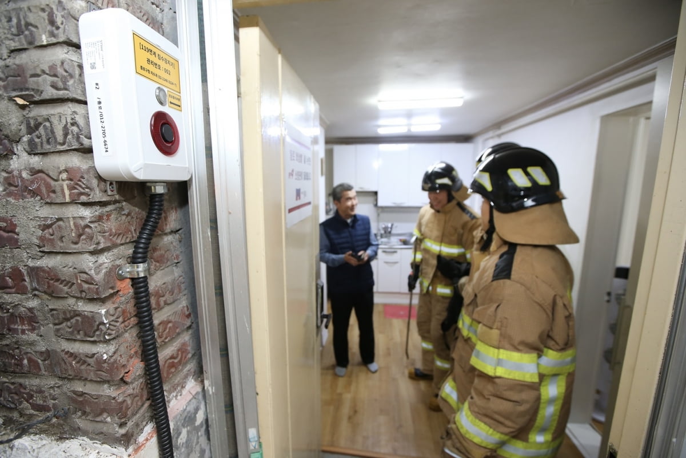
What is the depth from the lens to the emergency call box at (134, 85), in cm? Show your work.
Opposite edges: (122, 8), (142, 182)
Physical size across the view ≈ 24.6 cm
Size in the image = √((142 − 122)² + (182 − 8)²) = 175 px
Focal length ≈ 280 px
Distance = focal length × physical size / size in the image = 280 × 24.6 / 175 = 39.4 cm
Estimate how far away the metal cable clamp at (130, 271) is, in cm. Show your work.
Opposite edges: (116, 272), (148, 269)
Physical size across the view ≈ 5.3 cm
Size in the image = √((148 − 116)² + (272 − 269)²) = 32 px
Distance = focal length × physical size / size in the image = 280 × 5.3 / 32 = 46.4 cm
